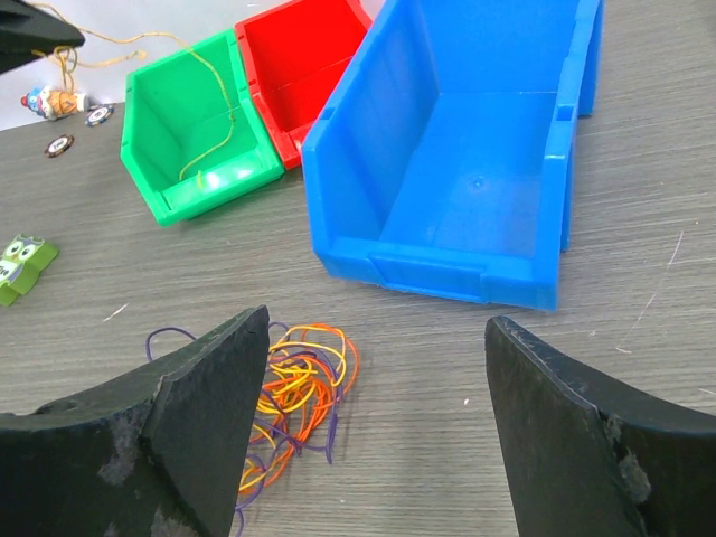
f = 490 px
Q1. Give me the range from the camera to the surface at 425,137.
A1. ~16.6 inches

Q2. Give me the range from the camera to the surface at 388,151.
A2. ~14.6 inches

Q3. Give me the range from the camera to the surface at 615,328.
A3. ~11.0 inches

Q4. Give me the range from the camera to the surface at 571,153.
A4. ~9.2 inches

